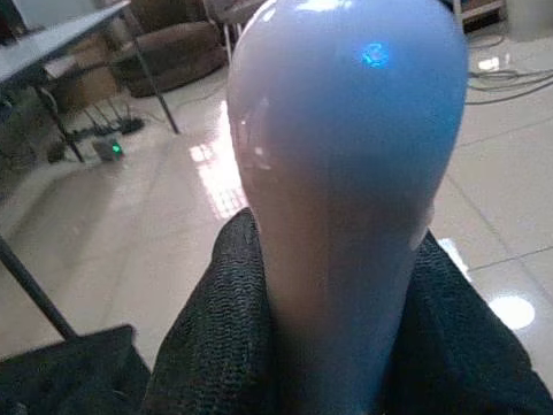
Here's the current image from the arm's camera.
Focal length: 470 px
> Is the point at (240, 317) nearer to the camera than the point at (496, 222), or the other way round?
the point at (240, 317)
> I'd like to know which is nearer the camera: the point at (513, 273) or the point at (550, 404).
the point at (550, 404)
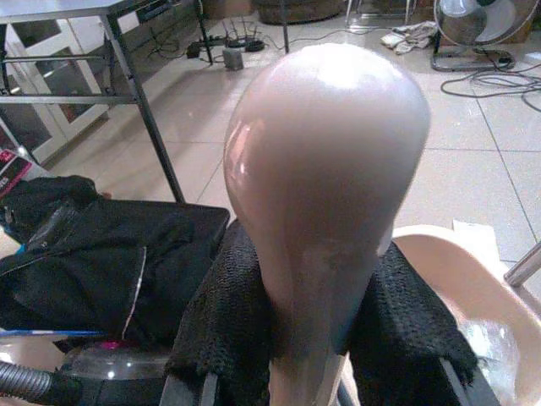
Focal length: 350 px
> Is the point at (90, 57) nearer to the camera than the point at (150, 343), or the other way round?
the point at (150, 343)
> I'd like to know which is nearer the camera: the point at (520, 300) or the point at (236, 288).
the point at (236, 288)
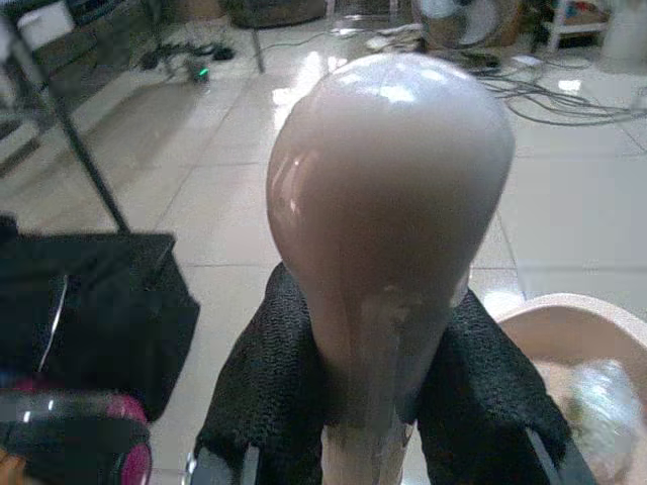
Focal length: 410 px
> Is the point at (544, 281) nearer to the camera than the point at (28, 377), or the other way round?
the point at (28, 377)
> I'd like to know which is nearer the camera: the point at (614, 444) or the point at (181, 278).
the point at (614, 444)
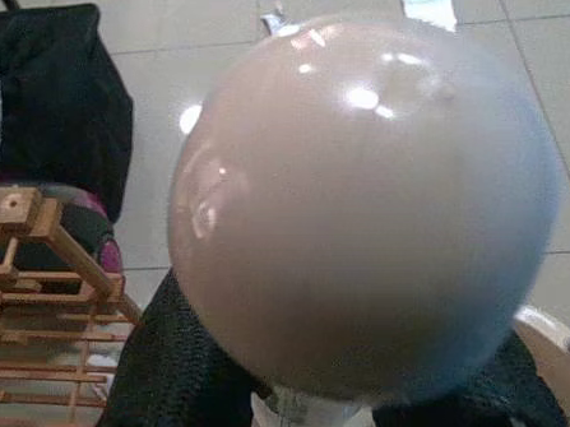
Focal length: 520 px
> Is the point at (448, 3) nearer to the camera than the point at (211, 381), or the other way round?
the point at (211, 381)
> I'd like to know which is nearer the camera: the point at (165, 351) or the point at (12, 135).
the point at (165, 351)
